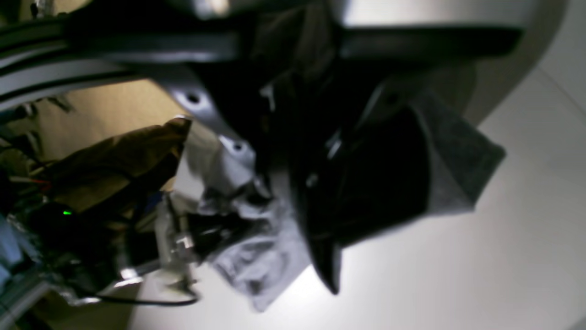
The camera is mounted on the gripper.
### Depth comparison between the point at (483, 239) and the point at (511, 130): which is farther?
the point at (483, 239)

### Less than 0.1 m from the camera: is that where the point at (484, 261) is? Answer yes or no.
no

### How much distance separates the camera from the point at (114, 274)? No need to be exact.
~0.32 m

### how far between the point at (484, 261) and the point at (536, 86)
No need to be exact.
~0.19 m

